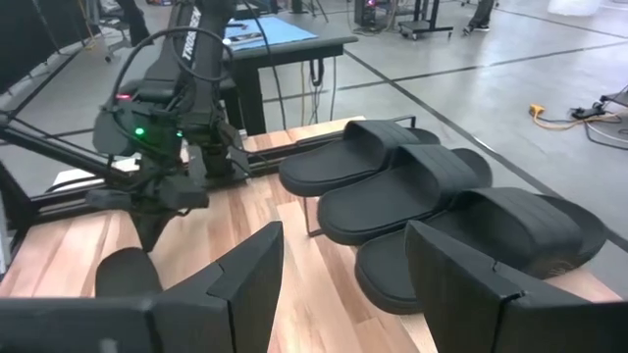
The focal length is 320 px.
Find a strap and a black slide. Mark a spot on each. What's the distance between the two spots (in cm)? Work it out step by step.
Strap: pixel (454, 176), depth: about 35.1 cm
Black slide: pixel (324, 170), depth: about 40.7 cm
Difference in the image plane: about 14.2 cm
Depth difference = 40.7 - 35.1 = 5.6 cm
Total distance = sqrt(difference in the image plane^2 + depth difference^2) = sqrt(14.2^2 + 5.6^2) = 15.3 cm
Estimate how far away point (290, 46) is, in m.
1.00
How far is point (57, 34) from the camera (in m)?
4.05
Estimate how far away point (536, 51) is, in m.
4.05
